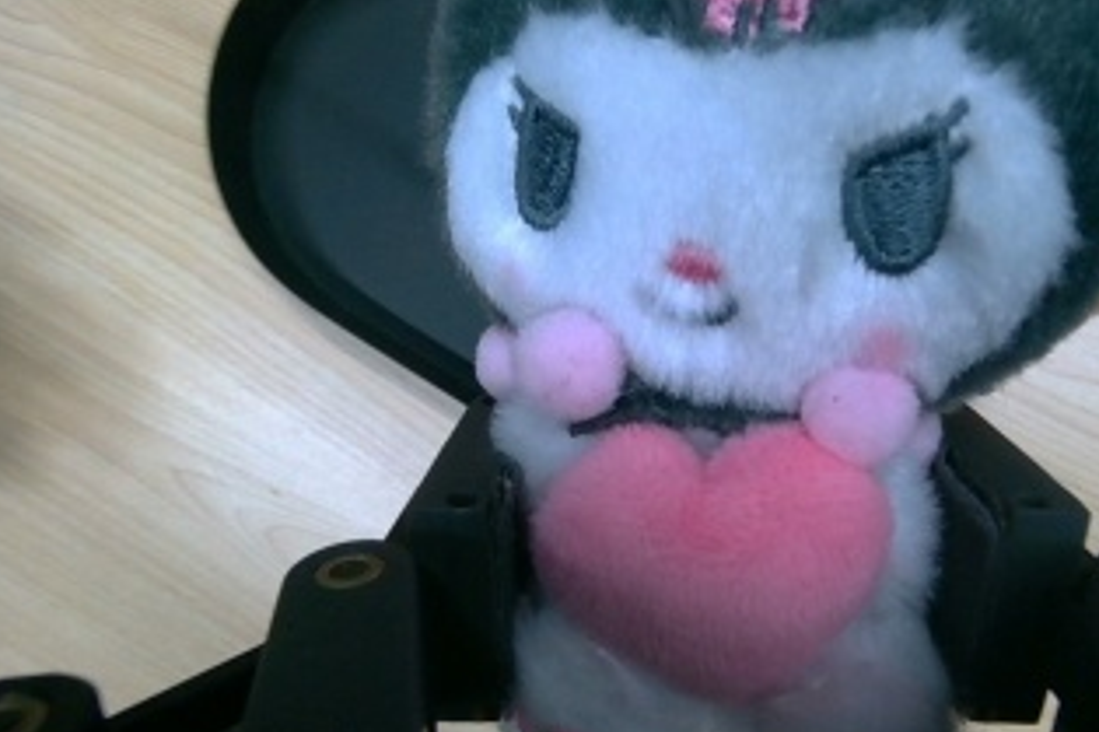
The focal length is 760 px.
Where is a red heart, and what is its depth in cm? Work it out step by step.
Location: (708, 562)
Endpoints: (636, 659), (784, 425)
Apparent size = √((784 - 636)² + (659 - 425)²) = 277 px
Physical size ≈ 2.8 cm
Depth = focal length · physical size / apparent size = 760 · 2.8 / 277 = 7.7 cm
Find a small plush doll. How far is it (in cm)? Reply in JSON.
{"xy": [838, 253], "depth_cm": 7.1}
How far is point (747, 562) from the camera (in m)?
0.071
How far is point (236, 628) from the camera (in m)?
0.312
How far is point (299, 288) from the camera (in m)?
0.289
